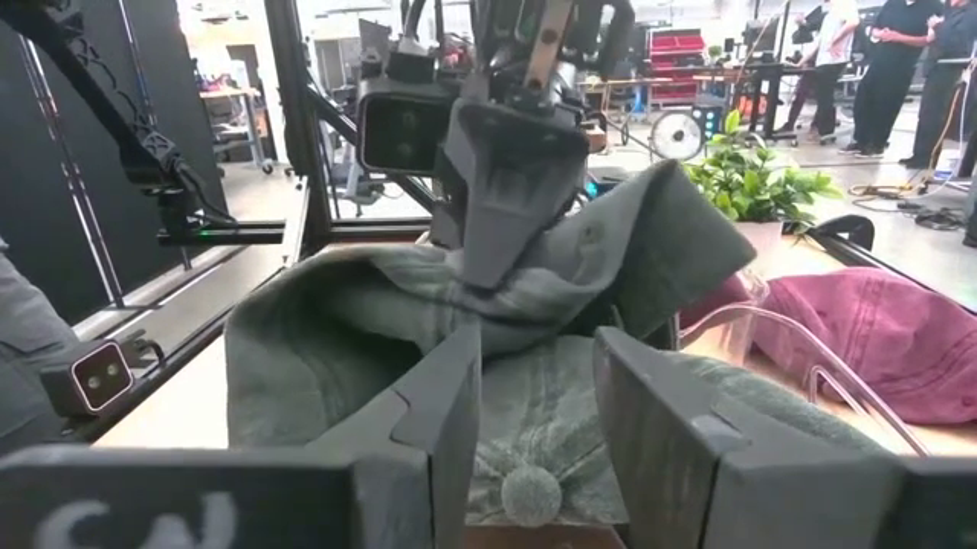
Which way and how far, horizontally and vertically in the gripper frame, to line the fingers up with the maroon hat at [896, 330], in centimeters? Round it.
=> 30 to the right and 11 down
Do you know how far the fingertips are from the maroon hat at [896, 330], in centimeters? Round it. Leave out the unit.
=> 40
